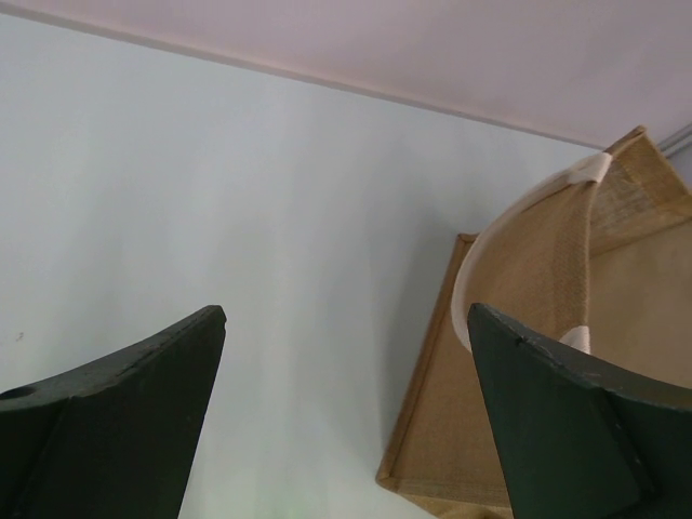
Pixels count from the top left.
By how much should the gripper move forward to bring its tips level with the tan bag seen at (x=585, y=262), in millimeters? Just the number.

95

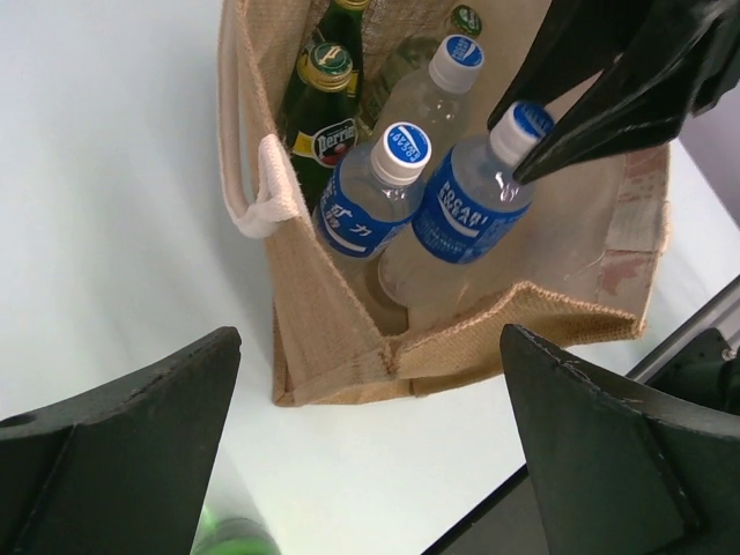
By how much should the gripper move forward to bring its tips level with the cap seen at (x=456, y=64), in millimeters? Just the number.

203

